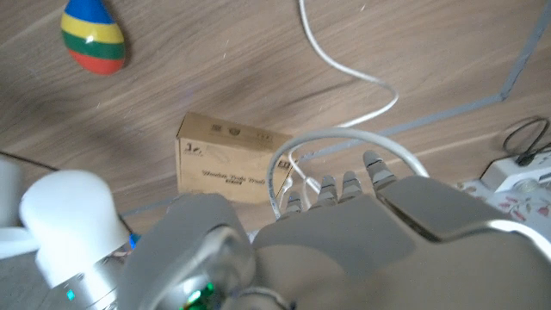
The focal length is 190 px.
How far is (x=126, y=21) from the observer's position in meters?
0.241

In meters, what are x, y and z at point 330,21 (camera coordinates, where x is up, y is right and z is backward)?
(0.169, 0.077, -0.255)

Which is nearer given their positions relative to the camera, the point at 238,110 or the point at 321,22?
the point at 321,22

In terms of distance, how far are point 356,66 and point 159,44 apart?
287 millimetres

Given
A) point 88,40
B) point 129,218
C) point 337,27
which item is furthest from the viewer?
point 129,218

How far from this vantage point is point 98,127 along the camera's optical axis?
34.7 cm

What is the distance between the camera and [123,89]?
0.986 ft

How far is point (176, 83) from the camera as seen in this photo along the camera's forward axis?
0.300 metres

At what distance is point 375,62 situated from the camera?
29.6cm

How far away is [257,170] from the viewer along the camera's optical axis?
358 millimetres

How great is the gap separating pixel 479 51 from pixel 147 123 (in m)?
0.555

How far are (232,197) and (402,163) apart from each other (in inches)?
16.23

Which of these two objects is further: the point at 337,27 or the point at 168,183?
the point at 168,183

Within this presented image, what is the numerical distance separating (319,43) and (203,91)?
7.49 inches

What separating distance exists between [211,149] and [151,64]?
0.455 feet

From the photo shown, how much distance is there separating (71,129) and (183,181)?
0.213 metres

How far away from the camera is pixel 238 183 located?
1.255 ft

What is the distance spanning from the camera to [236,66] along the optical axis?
0.287 m

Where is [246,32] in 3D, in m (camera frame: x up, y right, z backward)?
(0.158, -0.034, -0.257)

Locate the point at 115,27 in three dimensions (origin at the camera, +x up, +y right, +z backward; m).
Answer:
(0.144, -0.184, -0.226)

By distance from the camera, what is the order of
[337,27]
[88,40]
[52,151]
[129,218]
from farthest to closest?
1. [129,218]
2. [52,151]
3. [337,27]
4. [88,40]

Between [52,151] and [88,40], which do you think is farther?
[52,151]

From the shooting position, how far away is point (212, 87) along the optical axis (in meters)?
0.307
